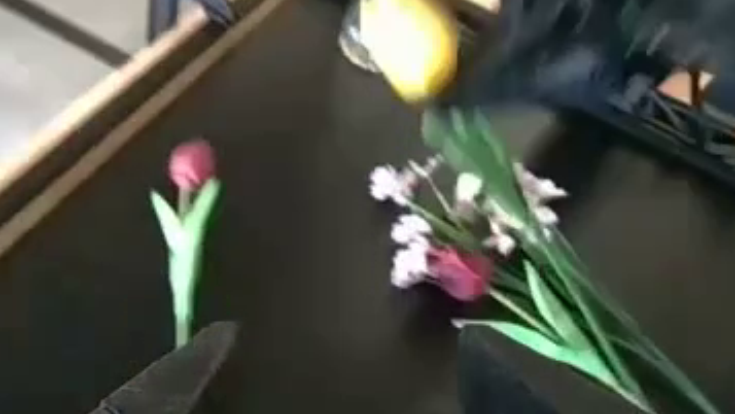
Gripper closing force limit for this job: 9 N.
Camera-to-red tulip @ (190, 171) range? Answer in cm.
Answer: 49.5 cm.
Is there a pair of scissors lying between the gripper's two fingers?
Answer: No, there isn't.
From the camera's point of view, is the surface at (505, 322) or the surface at (3, 305) farther away?
Answer: The surface at (505, 322).
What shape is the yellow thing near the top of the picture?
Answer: Rounded, roughly oval
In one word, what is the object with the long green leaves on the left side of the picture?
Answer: Tulip
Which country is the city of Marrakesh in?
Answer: Morocco
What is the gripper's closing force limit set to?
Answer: 9 N
